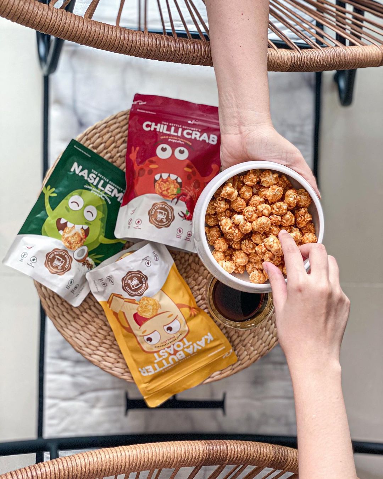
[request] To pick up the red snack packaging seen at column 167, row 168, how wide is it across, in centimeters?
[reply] 11.5 cm.
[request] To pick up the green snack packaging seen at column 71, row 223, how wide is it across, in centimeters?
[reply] 12.8 cm.
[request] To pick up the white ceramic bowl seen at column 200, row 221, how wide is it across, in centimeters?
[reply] 14.8 cm.
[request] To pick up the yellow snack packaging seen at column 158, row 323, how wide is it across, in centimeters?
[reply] 11.8 cm.
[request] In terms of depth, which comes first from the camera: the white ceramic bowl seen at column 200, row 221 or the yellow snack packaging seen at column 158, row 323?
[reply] The white ceramic bowl.
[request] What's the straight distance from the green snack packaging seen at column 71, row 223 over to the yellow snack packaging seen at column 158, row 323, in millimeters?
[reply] 178 mm.
